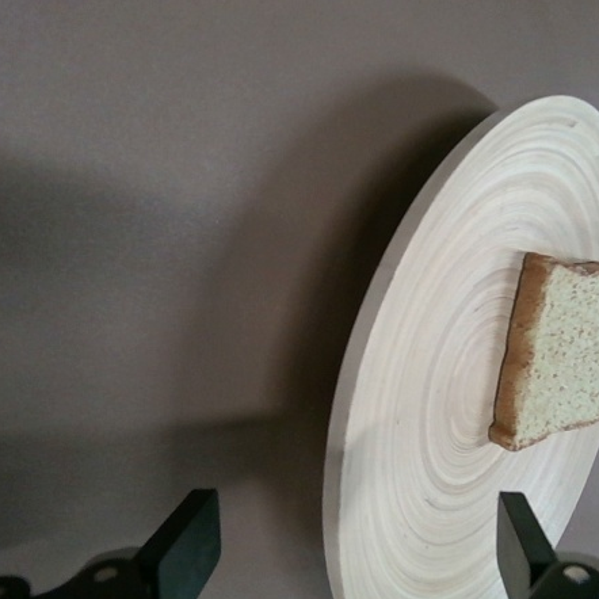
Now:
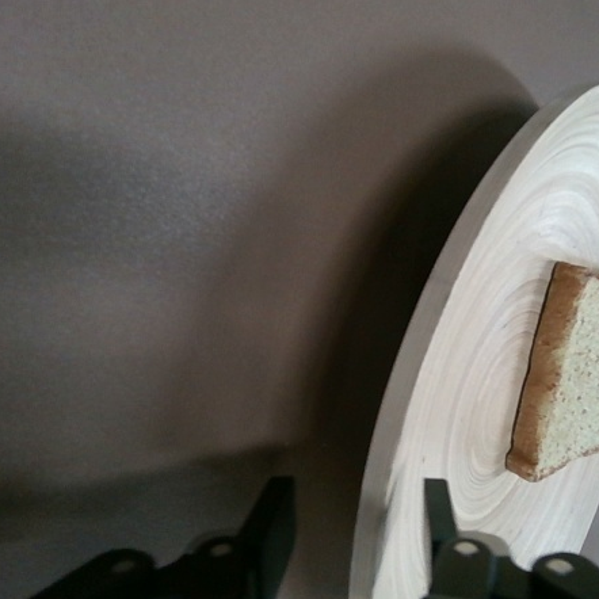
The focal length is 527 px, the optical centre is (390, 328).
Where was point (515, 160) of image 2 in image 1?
[450, 167]
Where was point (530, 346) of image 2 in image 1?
[507, 328]
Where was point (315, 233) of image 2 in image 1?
[294, 232]
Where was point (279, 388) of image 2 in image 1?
[269, 358]
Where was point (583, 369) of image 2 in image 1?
[557, 349]
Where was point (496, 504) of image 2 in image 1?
[482, 472]
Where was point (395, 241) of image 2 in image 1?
[367, 238]
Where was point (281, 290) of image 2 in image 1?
[266, 279]
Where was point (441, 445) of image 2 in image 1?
[416, 411]
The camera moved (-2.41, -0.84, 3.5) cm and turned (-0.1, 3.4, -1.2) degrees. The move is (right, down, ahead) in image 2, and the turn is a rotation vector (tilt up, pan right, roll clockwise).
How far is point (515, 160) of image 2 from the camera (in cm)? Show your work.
In image 1: (450, 167)
Lens distortion: small
Without the rotation = (450, 167) rotated by (0.1, -3.4, 1.2) degrees = (422, 168)
Disparity in x = 422 - 515 = -93 px
Pixels from centre = 422 - 390 = 32 px
Depth = (focal length * move right - pixels from centre * move ahead) / disparity = (527 * (-2.41) - 32 * 3.5) / (-93) = (-1270.07 - 112) / (-93) = -1382.07 / (-93) = 14.9 cm
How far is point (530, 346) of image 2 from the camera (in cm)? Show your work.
In image 1: (507, 328)
Lens distortion: small
Without the rotation = (507, 328) rotated by (0.1, -3.4, 1.2) degrees = (475, 329)
Disparity in x = 475 - 530 = -55 px
Pixels from centre = 475 - 390 = 85 px
Depth = (focal length * move right - pixels from centre * move ahead) / disparity = (527 * (-2.41) - 85 * 3.5) / (-55) = (-1270.07 - 297.5) / (-55) = -1567.57 / (-55) = 28.5 cm
